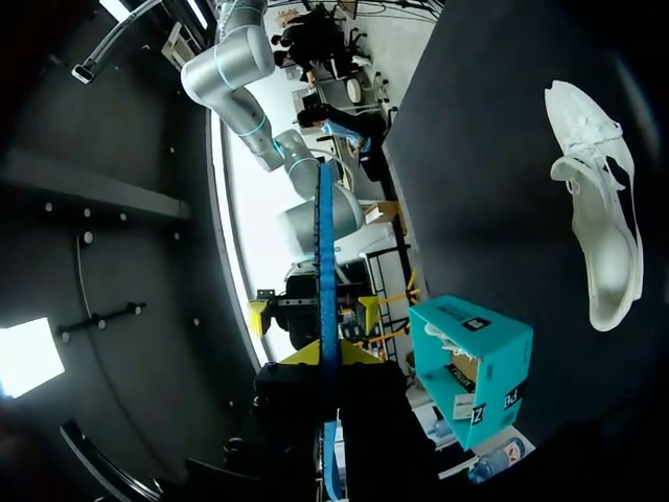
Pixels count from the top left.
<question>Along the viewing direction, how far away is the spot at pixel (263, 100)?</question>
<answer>Around 3.17 metres.</answer>
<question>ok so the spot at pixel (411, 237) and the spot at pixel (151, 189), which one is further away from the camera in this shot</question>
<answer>I think the spot at pixel (151, 189).</answer>
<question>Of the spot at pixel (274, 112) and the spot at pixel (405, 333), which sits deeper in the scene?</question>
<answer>The spot at pixel (274, 112) is farther.</answer>
